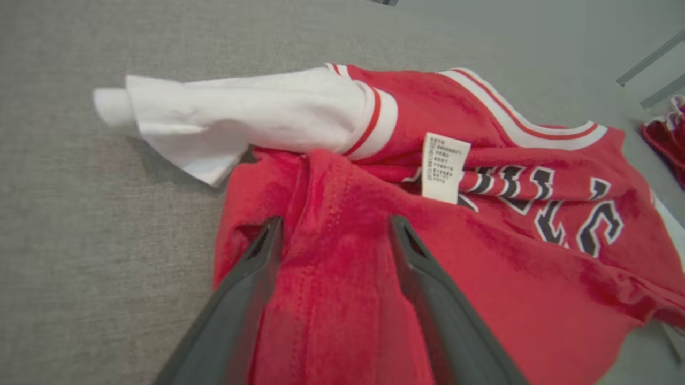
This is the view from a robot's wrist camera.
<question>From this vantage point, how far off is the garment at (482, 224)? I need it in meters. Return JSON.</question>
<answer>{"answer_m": 0.132}</answer>
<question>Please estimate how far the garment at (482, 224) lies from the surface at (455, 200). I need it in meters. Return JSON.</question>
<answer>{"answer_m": 0.018}</answer>
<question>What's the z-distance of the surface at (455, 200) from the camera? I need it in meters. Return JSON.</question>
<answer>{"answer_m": 0.135}</answer>
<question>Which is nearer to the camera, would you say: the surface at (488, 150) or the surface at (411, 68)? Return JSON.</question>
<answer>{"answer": "surface at (488, 150)"}</answer>
